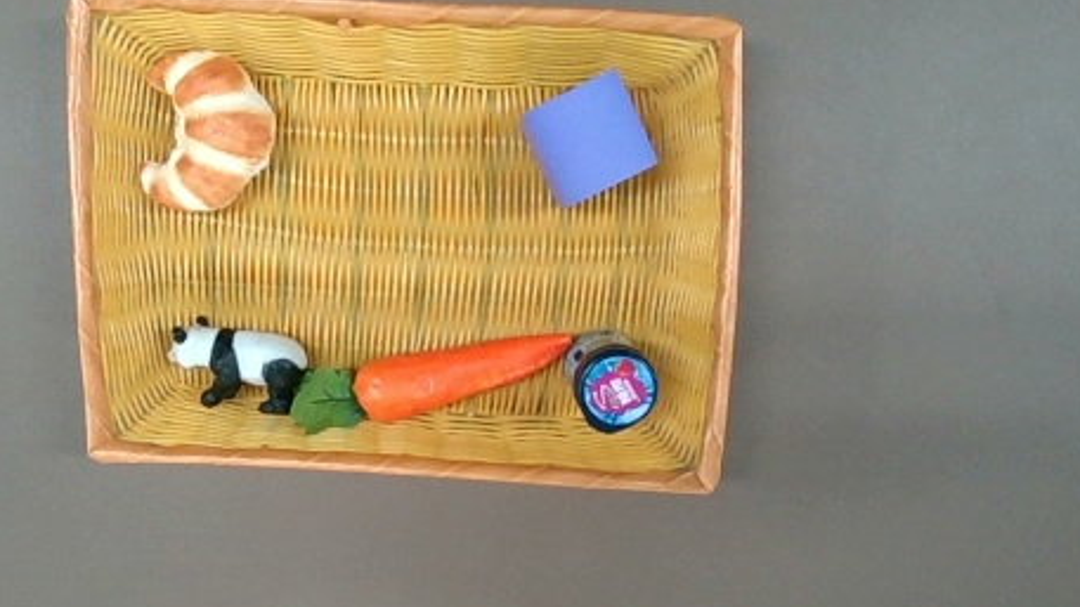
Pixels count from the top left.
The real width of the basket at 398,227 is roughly 28.0cm.
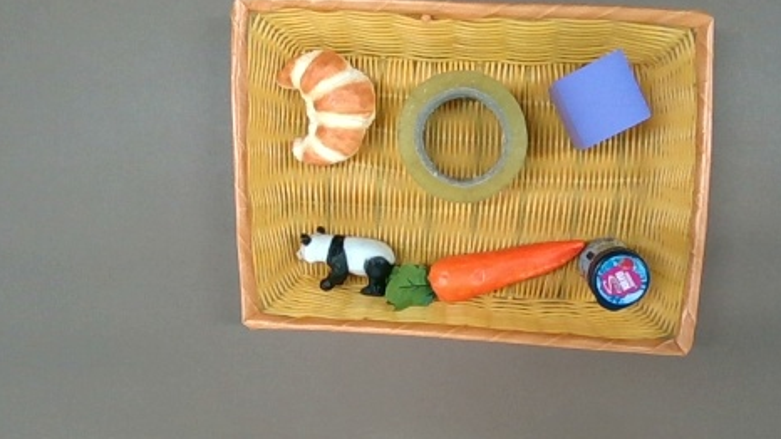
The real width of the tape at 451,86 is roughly 11.1cm.
